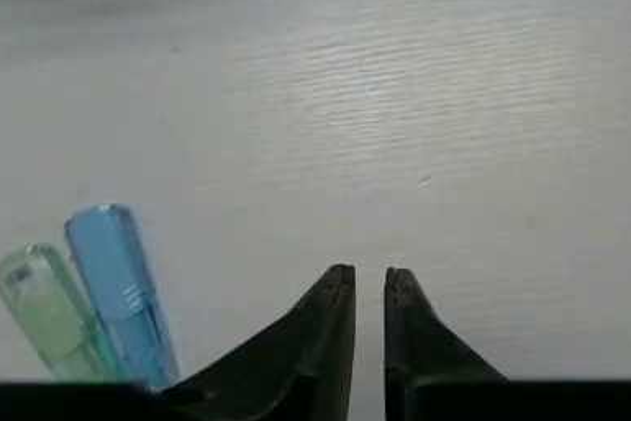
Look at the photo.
Input: Which side of the green marker at (31, 277) is its near side to the gripper, left or right, as the camera sees it? Answer in JSON.
Output: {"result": "right"}
Input: For someone being photographed and looking back at this camera, is the blue translucent marker at (100, 231) on their left or right? Answer in JSON.
Output: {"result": "right"}
